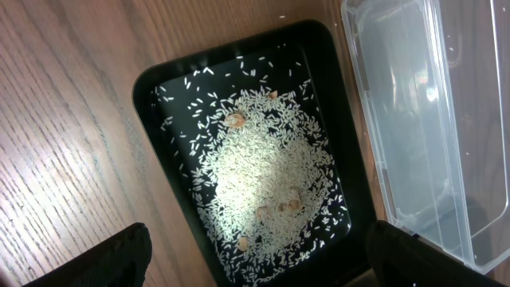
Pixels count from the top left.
(1) To center the black tray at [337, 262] on the gripper's axis, what sideways and vertical motion is required?
Solution: right: 0.101 m / down: 0.204 m
(2) What distance is the black tray from the camera at?
Solution: 0.324 m
